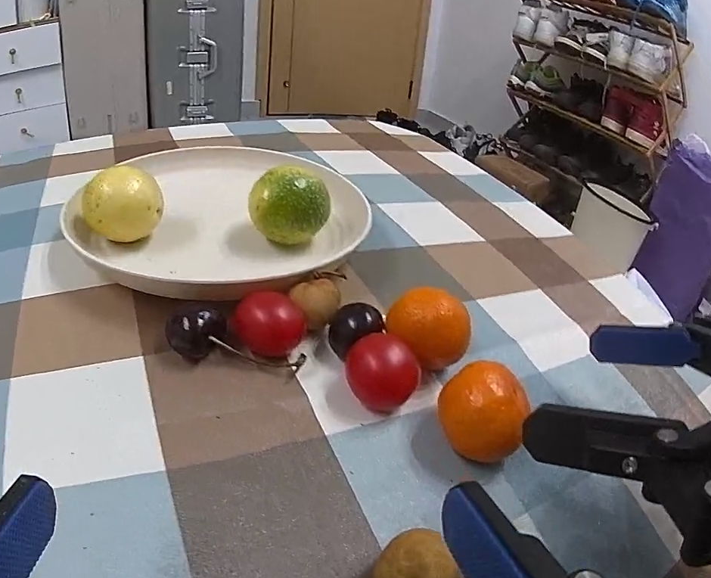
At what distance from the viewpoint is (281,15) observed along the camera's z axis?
193.8 centimetres

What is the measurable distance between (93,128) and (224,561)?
1.713 meters

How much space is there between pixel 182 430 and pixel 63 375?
6.5 cm

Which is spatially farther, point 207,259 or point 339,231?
point 339,231

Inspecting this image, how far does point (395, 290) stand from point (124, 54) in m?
1.556

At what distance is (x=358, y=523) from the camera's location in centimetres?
15.1

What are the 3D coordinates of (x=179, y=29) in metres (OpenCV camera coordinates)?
(-0.546, -0.927, 1.357)

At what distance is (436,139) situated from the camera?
189.0 centimetres

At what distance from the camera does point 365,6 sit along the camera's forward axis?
2084mm

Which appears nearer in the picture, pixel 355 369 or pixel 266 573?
pixel 266 573

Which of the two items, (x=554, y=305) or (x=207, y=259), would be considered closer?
(x=207, y=259)

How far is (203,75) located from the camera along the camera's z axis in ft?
4.862

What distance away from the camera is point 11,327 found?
191 mm

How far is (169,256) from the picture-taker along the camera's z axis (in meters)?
0.259

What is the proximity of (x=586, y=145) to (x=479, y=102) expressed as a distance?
0.760m

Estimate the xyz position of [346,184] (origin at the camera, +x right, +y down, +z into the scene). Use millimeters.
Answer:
(-5, -74, 328)

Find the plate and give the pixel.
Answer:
(338, 242)

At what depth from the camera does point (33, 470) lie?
133 millimetres
